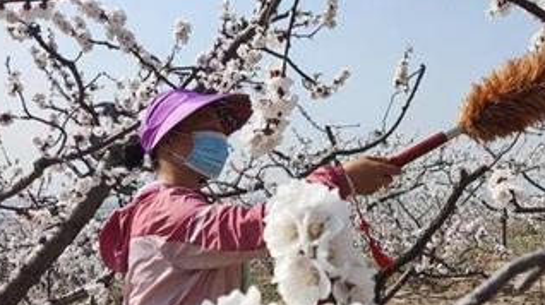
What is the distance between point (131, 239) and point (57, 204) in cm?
407

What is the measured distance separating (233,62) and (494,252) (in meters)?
10.8

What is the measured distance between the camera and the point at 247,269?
292 centimetres

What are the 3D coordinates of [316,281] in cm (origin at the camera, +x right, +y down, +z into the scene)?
(7, 21, 139)

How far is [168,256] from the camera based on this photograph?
2.54 metres

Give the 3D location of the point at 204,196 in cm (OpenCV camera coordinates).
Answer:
(-21, 14, 271)

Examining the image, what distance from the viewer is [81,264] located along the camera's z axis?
52.5 feet

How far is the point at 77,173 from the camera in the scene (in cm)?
617

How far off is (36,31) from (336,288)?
452 cm

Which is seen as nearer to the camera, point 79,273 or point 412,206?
point 79,273

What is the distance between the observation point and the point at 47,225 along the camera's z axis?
695 cm

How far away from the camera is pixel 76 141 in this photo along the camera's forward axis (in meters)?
6.12

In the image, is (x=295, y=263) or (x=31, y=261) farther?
(x=31, y=261)

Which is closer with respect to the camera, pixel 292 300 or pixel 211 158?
pixel 292 300

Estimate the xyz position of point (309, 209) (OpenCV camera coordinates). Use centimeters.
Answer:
(6, 10, 142)

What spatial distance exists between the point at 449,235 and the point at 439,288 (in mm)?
942

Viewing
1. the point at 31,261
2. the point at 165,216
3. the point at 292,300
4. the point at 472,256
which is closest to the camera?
the point at 292,300

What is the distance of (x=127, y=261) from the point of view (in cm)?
292

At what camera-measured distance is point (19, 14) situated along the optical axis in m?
5.19

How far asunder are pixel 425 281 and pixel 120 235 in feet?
31.6

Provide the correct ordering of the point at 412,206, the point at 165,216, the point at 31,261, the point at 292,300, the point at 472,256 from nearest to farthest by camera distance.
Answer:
the point at 292,300, the point at 165,216, the point at 31,261, the point at 472,256, the point at 412,206

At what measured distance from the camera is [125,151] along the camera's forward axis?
3.15 meters

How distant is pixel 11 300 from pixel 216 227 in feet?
9.36
